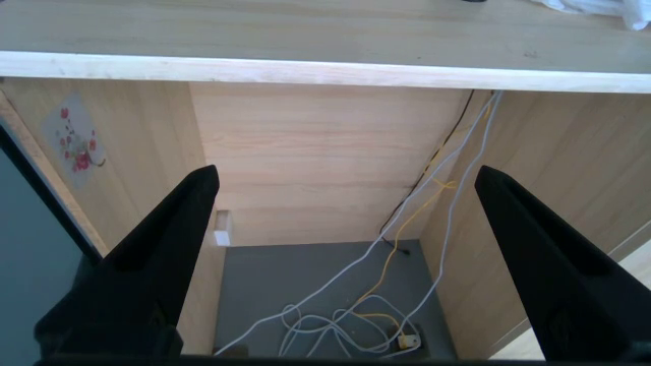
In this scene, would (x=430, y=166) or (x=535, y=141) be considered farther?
(x=430, y=166)

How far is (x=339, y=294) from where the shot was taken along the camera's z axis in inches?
45.27

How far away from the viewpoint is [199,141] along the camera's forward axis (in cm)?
85.2

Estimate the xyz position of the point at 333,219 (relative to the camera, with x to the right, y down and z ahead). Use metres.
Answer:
(0.015, 0.085, 1.172)

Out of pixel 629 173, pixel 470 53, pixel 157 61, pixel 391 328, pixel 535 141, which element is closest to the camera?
pixel 157 61

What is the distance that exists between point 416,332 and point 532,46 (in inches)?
38.27

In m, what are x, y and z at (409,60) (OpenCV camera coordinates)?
(0.067, -0.111, 0.281)

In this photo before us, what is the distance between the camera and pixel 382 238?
4.204 feet

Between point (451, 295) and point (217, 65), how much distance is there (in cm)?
105.3

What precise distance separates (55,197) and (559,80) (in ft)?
1.705

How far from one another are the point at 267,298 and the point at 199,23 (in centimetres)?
96.6

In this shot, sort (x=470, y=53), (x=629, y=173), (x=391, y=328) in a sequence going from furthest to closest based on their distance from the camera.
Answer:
1. (x=391, y=328)
2. (x=629, y=173)
3. (x=470, y=53)

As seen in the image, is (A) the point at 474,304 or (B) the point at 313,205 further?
(B) the point at 313,205

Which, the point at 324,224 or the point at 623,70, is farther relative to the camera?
the point at 324,224

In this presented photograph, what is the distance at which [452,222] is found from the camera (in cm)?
107.0

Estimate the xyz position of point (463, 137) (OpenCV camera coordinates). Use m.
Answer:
(0.376, -0.159, 0.951)

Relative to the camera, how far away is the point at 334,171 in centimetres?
100.8

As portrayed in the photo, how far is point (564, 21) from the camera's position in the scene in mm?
386

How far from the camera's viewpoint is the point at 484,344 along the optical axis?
94.6 centimetres

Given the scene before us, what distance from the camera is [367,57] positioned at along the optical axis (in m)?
0.276

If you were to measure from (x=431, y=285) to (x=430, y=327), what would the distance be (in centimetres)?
14.4

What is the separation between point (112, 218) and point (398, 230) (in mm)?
977

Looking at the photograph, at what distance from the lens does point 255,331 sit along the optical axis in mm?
1058
